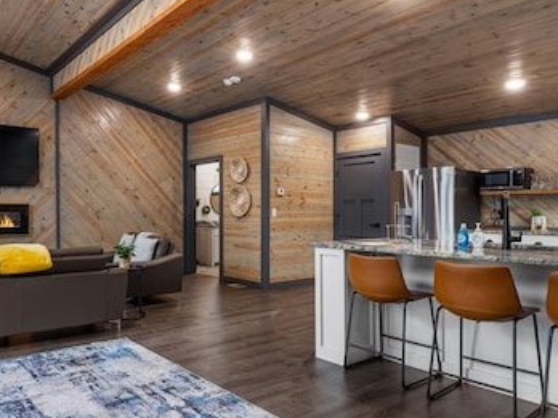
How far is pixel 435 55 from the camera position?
5.21 meters

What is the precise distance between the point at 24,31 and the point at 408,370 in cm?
574

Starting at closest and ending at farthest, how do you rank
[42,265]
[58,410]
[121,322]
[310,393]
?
[58,410]
[310,393]
[42,265]
[121,322]

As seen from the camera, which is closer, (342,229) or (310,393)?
(310,393)

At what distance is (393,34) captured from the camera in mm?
4758

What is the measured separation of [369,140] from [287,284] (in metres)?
2.67

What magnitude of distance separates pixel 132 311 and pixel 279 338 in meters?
1.94

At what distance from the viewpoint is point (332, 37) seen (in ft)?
16.2

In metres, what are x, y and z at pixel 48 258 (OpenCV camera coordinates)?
(-2.06, 0.45, 3.76)

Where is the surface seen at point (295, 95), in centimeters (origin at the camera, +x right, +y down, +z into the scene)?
(19, -166, 683)

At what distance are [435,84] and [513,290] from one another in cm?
390

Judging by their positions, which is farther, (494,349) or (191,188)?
(191,188)

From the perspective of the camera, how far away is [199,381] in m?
3.08

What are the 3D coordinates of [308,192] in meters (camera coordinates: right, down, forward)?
(0.42, -0.26, 7.67)

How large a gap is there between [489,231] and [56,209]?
6.51 meters

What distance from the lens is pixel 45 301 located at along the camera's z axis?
12.4 ft

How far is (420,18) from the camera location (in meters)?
4.42

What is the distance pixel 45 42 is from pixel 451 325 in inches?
225

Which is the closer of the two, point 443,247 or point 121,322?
point 443,247

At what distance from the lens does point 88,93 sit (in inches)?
280

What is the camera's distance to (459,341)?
3.43 meters

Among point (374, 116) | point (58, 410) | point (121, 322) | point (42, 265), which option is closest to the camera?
point (58, 410)

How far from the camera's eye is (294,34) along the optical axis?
16.1 ft
